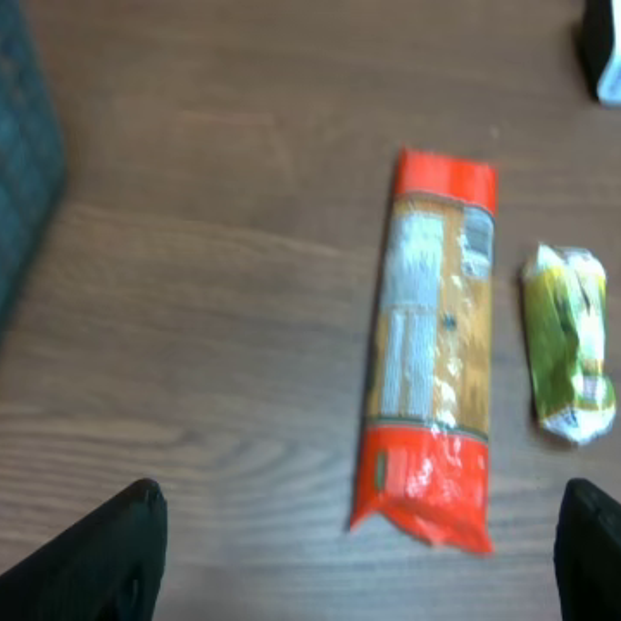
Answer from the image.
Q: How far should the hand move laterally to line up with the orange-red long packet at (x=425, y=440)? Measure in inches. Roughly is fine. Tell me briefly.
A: 2 inches right, approximately.
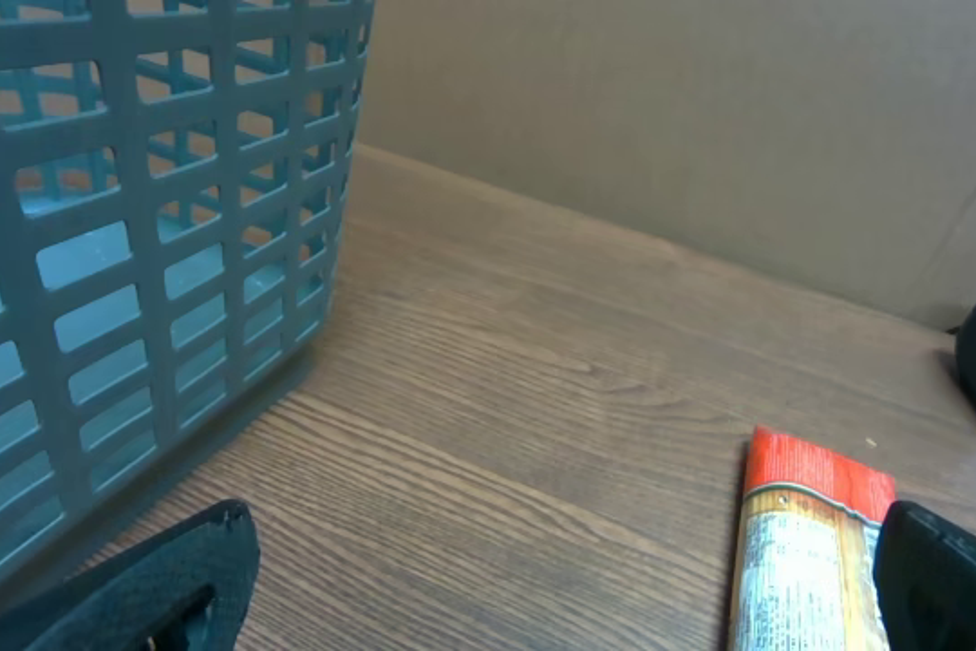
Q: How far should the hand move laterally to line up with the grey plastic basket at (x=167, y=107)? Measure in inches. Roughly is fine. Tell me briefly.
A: 4 inches left, approximately.
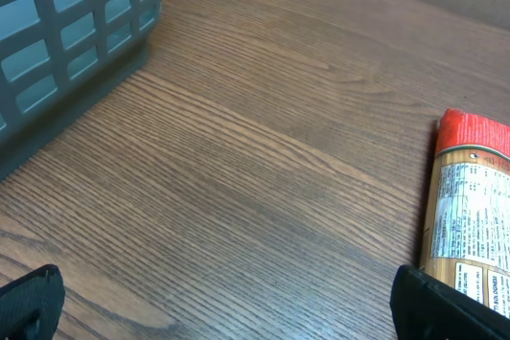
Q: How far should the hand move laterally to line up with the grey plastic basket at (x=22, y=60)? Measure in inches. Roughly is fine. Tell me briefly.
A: 4 inches left, approximately.
